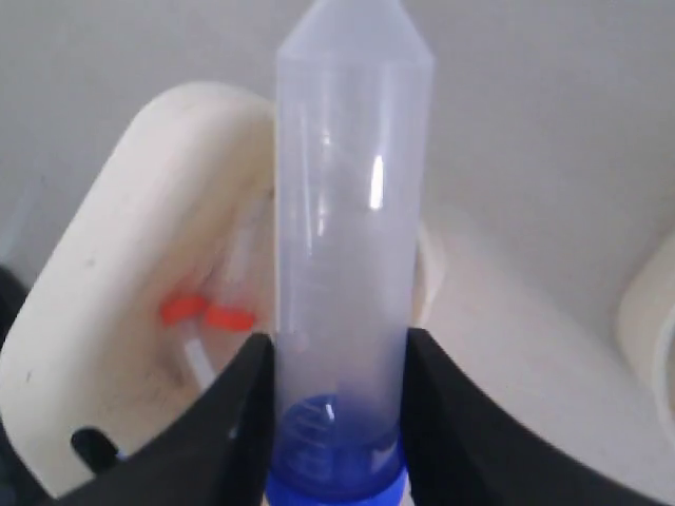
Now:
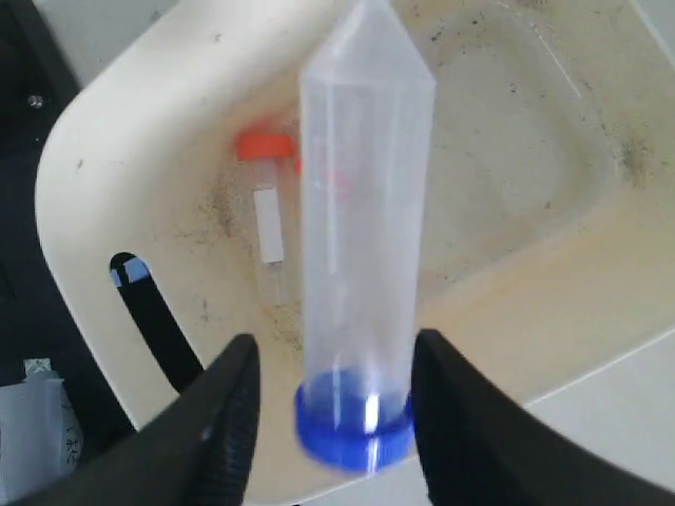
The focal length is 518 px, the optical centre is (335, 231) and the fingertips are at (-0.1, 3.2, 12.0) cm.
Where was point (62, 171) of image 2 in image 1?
[15, 387]
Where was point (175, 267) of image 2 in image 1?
[131, 427]
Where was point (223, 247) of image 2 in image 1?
[177, 398]
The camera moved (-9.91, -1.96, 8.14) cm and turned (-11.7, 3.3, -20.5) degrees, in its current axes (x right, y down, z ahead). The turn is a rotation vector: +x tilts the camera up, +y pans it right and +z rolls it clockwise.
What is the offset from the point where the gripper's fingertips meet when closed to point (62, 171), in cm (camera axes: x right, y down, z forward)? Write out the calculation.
Match in image 1: (15, 387)
Lens distortion: small
Without the rotation = (15, 387) rotated by (11.7, -3.3, 20.5) degrees = (-38, 155)
Disparity in x = -38 - 62 = -100 px
Pixels from centre = -38 - 335 = -373 px
Depth = (focal length × move right - pixels from centre × move ahead) / disparity = (518 × (-9.91) - (-373) × 8.14) / (-100) = (-5133.38 - (-3036.22)) / (-100) = -2097.16 / (-100) = 21.0 cm
Right of the camera = (x - centre x) × depth / focal length = (62 - 335) × 21.0 / 518 = -11.1 cm
Down from the camera = (y - centre y) × depth / focal length = (171 - 231) × 21.0 / 518 = -2.4 cm
From the fingertips = (right, down, depth) - fingertips = (-11.1, -2.4, 21.0) - (-0.1, 3.2, 12.0) = (-11.0, -5.6, 9.0) cm
If I closed now, would that point be between the fingertips? no
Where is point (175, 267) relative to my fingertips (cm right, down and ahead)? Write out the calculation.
Match in image 1: (131, 427)
Lens distortion: small
Without the rotation = (131, 427) rotated by (11.7, -3.3, 20.5) degrees = (68, 233)
Disparity in x = 68 - 175 = -107 px
Pixels from centre = 68 - 335 = -267 px
Depth = (focal length × move right - pixels from centre × move ahead) / disparity = (518 × (-9.91) - (-267) × 8.14) / (-107) = (-5133.38 - (-2173.38)) / (-107) = -2960 / (-107) = 27.7 cm
Right of the camera = (x - centre x) × depth / focal length = (175 - 335) × 27.7 / 518 = -8.6 cm
Down from the camera = (y - centre y) × depth / focal length = (267 - 231) × 27.7 / 518 = 1.9 cm
From the fingertips = (right, down, depth) - fingertips = (-8.6, 1.9, 27.7) - (-0.1, 3.2, 12.0) = (-8.5, -1.3, 15.7) cm
If I closed now, would that point be between the fingertips? no
